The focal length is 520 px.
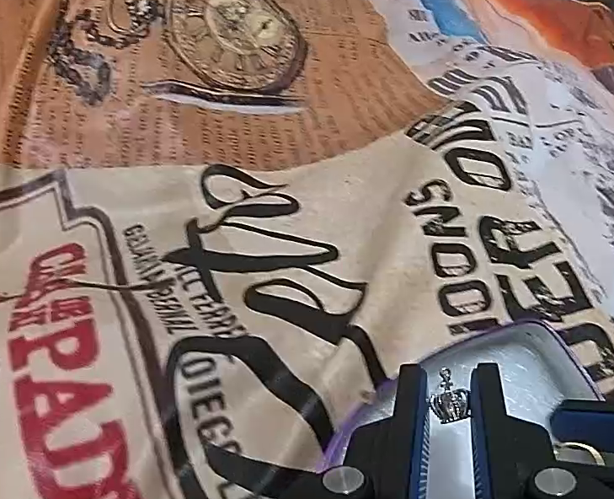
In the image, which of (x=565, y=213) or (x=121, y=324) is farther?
(x=565, y=213)

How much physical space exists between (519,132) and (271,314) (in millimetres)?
188

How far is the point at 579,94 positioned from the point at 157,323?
0.32 metres

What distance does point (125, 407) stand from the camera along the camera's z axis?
16.5 centimetres

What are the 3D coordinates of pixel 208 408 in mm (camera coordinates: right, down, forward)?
(-36, 53, 170)

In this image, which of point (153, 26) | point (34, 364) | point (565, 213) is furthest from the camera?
point (153, 26)

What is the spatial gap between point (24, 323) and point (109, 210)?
138 millimetres

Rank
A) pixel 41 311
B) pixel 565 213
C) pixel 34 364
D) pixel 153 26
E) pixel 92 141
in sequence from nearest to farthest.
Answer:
1. pixel 34 364
2. pixel 41 311
3. pixel 565 213
4. pixel 92 141
5. pixel 153 26

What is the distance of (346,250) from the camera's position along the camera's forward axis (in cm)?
24.9

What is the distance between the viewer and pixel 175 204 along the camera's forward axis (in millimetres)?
318

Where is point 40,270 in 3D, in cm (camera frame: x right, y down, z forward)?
(-16.1, 1.1, 27.7)

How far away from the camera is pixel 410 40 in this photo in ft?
1.53

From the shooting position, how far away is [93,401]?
0.16 m

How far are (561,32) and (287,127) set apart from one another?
32.8 cm

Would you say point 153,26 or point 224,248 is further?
point 153,26

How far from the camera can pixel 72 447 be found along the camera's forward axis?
15.1cm

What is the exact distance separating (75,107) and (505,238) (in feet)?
0.93

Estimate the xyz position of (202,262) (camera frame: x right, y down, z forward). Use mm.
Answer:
(-52, 6, 250)

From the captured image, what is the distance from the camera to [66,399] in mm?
161

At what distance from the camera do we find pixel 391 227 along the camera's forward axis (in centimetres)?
22.7

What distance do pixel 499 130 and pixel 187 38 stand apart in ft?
0.78

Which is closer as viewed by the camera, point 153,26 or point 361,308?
point 361,308

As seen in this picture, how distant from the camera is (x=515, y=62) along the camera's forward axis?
1.143ft
